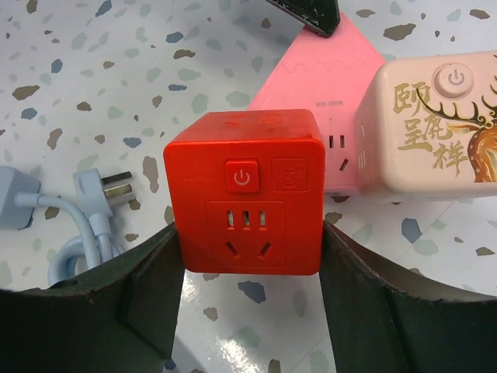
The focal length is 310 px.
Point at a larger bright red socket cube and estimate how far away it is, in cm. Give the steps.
Pixel: (245, 170)
Edge pixels: (170, 192), (323, 192)
Size in the image = 323 − 170 = 153 px
True size ≈ 6.0 cm
Depth = focal length × true size ÷ size in the image = 310 × 6.0 ÷ 153 = 12.2 cm
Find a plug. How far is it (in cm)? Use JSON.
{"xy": [14, 182], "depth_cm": 21.8}
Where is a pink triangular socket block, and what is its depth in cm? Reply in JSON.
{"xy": [323, 75], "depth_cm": 18.3}
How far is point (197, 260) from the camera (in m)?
0.133
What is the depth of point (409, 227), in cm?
19.3
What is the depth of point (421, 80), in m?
0.121
